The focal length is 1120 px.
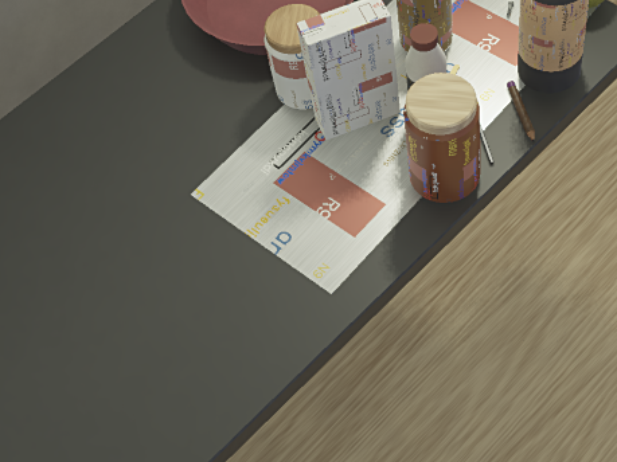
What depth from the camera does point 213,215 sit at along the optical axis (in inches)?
50.92

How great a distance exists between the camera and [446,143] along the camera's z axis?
3.803ft

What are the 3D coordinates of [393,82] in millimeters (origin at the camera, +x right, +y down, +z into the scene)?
(98, -172, 1286)

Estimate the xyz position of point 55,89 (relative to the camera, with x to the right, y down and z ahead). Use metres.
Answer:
(-0.324, -0.182, 1.430)

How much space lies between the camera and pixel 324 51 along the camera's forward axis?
120.3cm

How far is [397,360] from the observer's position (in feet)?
7.227

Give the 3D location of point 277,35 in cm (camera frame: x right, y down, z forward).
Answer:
(-3.5, -22.4, 127.2)

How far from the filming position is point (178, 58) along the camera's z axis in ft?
4.696

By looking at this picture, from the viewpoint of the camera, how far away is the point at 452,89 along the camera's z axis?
1166mm

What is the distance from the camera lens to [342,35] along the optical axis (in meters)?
1.193

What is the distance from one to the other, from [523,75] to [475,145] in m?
0.182

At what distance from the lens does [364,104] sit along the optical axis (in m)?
1.299

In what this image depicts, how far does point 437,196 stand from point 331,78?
7.00 inches

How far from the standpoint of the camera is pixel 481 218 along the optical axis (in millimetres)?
2352
